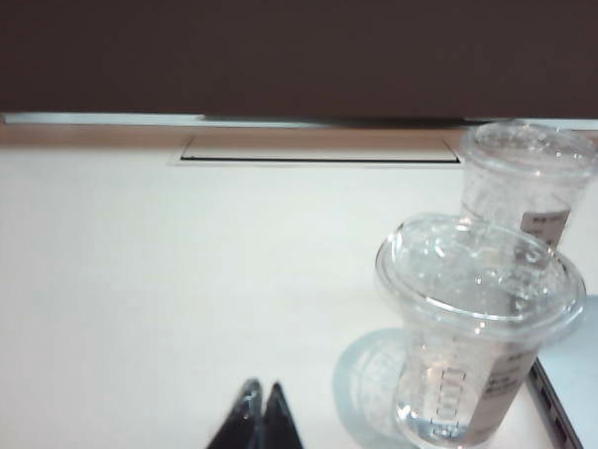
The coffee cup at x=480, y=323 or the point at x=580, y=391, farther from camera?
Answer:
point at x=580, y=391
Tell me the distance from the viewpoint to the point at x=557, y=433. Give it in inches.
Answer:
9.8
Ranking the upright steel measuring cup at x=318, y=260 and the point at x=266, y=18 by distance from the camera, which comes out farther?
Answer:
upright steel measuring cup not visible
